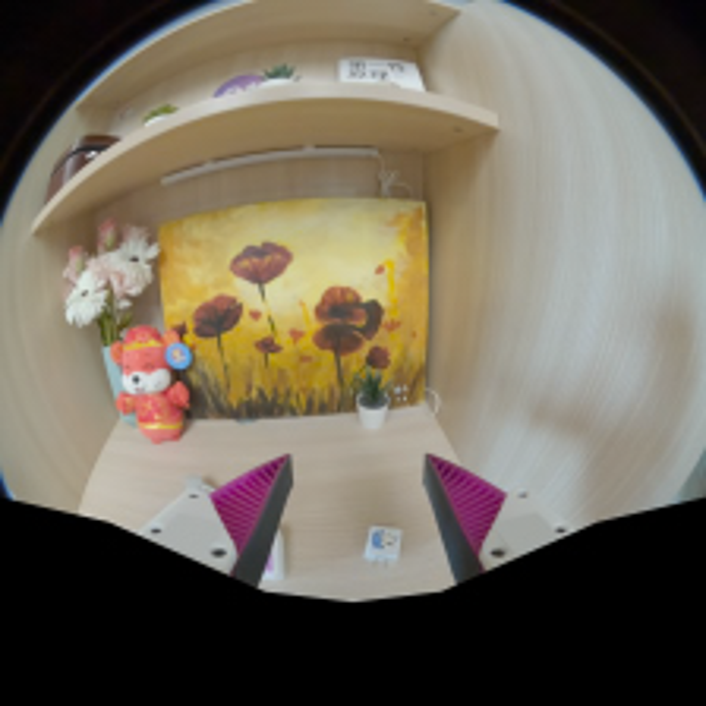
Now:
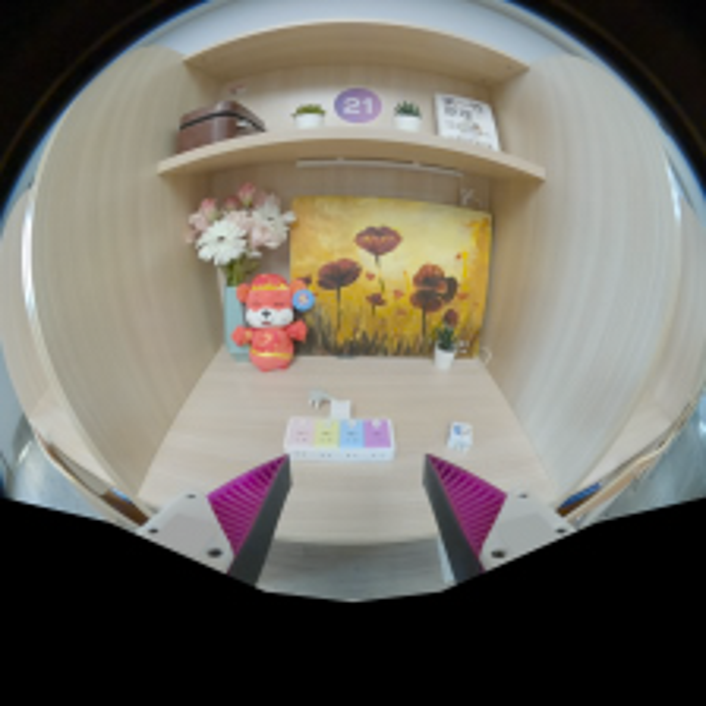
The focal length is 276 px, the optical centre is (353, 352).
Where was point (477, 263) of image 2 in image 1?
[410, 275]
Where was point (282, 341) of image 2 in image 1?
[162, 410]
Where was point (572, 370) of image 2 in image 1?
[564, 455]
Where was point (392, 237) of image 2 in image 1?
[279, 256]
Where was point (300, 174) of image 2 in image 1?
[172, 194]
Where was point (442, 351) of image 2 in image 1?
[367, 407]
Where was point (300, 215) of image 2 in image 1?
[167, 247]
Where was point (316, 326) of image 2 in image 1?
[203, 385]
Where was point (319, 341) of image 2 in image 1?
[211, 404]
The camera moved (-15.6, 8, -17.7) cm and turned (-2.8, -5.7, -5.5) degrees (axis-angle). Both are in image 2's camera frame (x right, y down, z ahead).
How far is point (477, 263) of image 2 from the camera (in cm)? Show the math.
Match in image 1: (410, 275)
Lens distortion: too large to triangulate
Depth by eye ≈ 62.5 cm
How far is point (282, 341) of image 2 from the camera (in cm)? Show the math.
Match in image 1: (162, 410)
Lens distortion: too large to triangulate
Depth by eye ≈ 63.0 cm
